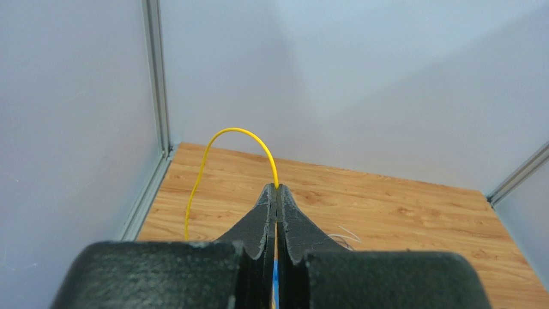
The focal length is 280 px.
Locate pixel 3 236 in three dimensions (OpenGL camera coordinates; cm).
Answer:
(-35.0, -10.1, -35.2)

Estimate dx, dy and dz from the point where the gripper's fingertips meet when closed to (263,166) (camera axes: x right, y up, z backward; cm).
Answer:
(-4.6, -1.2, -75.8)

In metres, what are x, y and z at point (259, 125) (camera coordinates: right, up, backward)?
(-0.059, 0.098, -0.861)

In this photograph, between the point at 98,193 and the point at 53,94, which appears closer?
the point at 53,94

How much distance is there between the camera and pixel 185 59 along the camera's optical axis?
0.724 meters

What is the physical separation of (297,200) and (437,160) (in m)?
0.507

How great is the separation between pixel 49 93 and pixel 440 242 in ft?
3.190

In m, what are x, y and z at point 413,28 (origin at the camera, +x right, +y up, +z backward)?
(0.320, 0.305, -0.654)

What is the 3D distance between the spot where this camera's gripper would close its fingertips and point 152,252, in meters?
0.118

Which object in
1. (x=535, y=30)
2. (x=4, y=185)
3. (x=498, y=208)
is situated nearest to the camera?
(x=4, y=185)

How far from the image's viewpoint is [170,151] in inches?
36.19

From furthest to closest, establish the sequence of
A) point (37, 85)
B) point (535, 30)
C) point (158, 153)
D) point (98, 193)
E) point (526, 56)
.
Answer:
point (158, 153), point (526, 56), point (535, 30), point (98, 193), point (37, 85)

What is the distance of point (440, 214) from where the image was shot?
903 mm

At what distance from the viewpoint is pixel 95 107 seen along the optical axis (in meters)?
0.501

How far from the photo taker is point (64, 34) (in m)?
0.396

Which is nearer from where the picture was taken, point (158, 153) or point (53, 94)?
point (53, 94)

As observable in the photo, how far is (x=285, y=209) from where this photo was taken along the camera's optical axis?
10.5 centimetres

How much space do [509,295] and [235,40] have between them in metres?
0.974

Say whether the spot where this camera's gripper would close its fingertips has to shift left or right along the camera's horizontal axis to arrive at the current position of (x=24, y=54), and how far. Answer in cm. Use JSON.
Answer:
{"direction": "left", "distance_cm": 30.9}

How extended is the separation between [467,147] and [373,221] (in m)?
0.403

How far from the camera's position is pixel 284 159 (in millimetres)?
952

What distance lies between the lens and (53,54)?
0.382 m

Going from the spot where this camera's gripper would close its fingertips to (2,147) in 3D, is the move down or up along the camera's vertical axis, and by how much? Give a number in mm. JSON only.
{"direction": "up", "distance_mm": 30}

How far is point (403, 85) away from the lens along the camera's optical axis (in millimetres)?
756

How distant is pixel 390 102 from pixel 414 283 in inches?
32.99

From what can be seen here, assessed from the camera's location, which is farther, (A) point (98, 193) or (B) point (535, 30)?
(B) point (535, 30)

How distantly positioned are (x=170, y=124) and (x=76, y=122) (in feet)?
1.362
